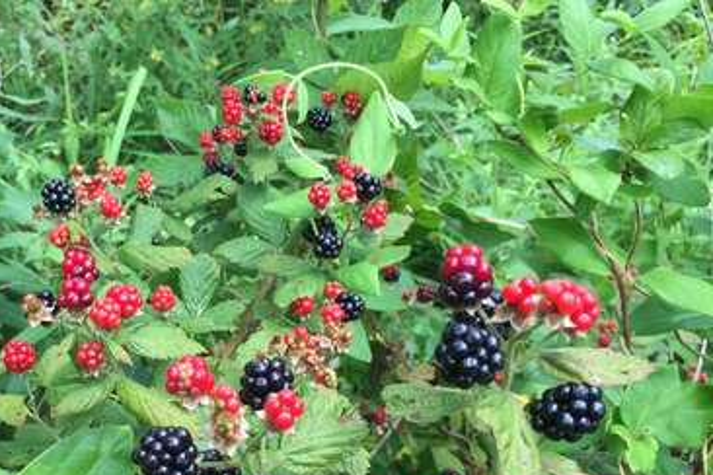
Prompt: What length does the cluster of red berries at pixel (554, 302) have?
Response: 2.6 centimetres

Prompt: What's the range from the camera to the cluster of red berries at pixel (554, 302)?
Response: 39.3 centimetres

Prompt: Give me the width of the blackberry at pixel (567, 411), please.
Response: 1.6 centimetres

Prompt: the depth at the blackberry at pixel (567, 411)?
Response: 41.0 centimetres

